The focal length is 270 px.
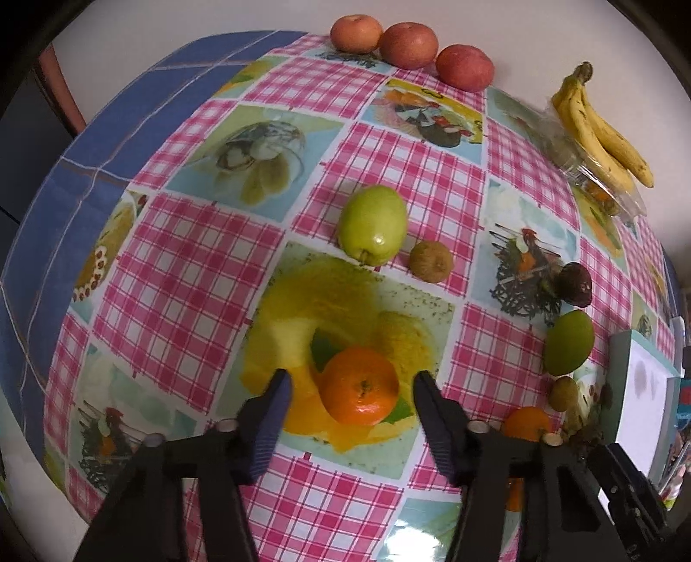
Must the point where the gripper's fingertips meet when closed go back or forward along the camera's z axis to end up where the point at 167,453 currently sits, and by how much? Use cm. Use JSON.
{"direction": "back", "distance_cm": 7.3}

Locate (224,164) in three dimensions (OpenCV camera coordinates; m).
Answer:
(-0.097, -0.108, 0.167)

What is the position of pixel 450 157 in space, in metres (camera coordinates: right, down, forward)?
(0.084, -0.123, 0.186)

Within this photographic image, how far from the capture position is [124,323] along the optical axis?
0.131m

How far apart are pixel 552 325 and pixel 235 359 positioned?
22.4 cm

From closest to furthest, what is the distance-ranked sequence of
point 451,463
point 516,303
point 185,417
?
point 451,463 → point 185,417 → point 516,303

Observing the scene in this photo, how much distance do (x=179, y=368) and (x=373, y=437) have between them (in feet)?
0.390

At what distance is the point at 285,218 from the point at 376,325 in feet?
0.288

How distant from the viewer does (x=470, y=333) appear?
154mm

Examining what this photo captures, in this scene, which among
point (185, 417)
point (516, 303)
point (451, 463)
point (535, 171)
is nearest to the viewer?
point (451, 463)

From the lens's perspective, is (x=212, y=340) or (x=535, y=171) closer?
(x=212, y=340)

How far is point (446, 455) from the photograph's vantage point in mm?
70

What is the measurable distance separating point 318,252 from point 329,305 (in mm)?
33

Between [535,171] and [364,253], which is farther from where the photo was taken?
[535,171]

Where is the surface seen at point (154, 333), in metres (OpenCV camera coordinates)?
(-0.122, 0.018, 0.133)

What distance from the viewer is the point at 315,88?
196 millimetres

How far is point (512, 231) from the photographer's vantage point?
17.7 cm

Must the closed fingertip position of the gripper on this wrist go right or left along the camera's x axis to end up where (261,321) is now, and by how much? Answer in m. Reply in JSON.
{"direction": "left", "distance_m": 0.049}

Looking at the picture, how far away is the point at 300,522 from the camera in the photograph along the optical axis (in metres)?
0.114

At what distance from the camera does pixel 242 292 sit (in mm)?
146

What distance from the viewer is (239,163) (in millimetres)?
168

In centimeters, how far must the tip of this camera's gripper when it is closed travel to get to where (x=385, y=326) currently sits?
3.6

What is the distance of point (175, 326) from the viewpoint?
13.6 centimetres

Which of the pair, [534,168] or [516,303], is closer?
[516,303]

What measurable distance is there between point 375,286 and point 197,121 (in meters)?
0.234

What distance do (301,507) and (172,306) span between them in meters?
0.143

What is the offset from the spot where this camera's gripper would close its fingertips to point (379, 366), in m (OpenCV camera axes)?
(0.014, -0.007, -0.015)
